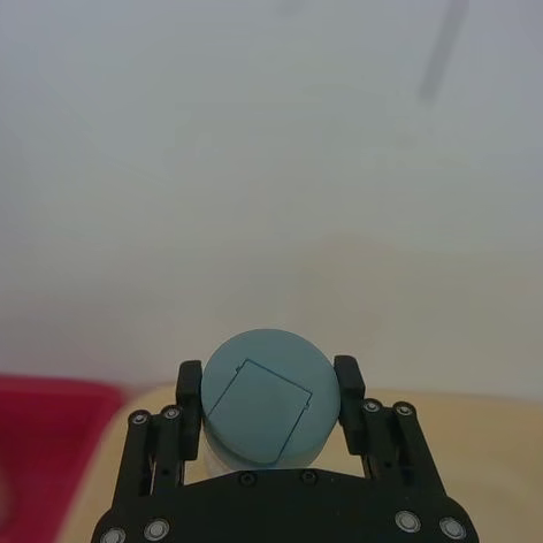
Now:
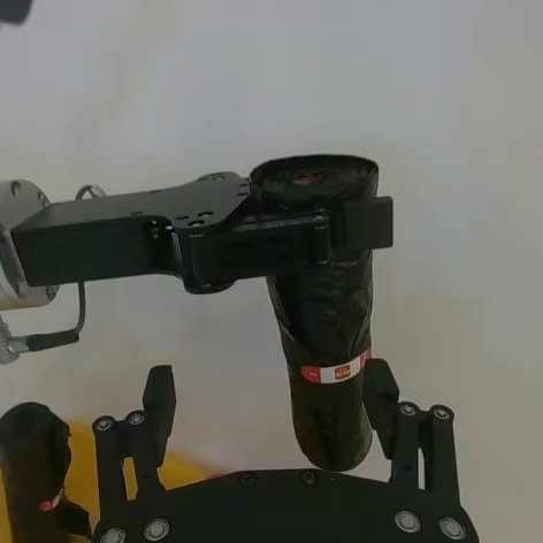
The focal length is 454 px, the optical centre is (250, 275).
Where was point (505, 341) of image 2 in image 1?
[121, 165]
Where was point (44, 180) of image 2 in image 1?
out of view
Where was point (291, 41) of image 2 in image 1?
out of view
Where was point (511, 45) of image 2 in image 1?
out of view
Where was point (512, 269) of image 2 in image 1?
[94, 82]
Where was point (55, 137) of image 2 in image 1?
out of view
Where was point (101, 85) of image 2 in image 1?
out of view
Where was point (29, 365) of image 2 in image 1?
out of view
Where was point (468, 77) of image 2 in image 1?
out of view
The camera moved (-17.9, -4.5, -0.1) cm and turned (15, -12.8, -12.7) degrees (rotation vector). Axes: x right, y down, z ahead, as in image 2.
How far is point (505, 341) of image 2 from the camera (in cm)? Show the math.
Match in image 1: (121, 165)
Lens distortion: small
Corrected for the turn = (121, 165) rotated by (-15, 12.8, 12.7) degrees = (240, 274)
Shift in x = 240 - 505 = -265 px
Pixels from centre = 240 - 250 = -10 px
Depth = (focal length × move right - pixels from centre × move ahead) / shift = (454 × (-17.9) - (-10) × (-0.1)) / (-265) = (-8126.6 - 1) / (-265) = -8127.6 / (-265) = 30.7 cm
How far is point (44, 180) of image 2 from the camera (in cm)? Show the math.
Match in image 1: out of view, so can't triangulate
Depth ≈ 42.1 cm
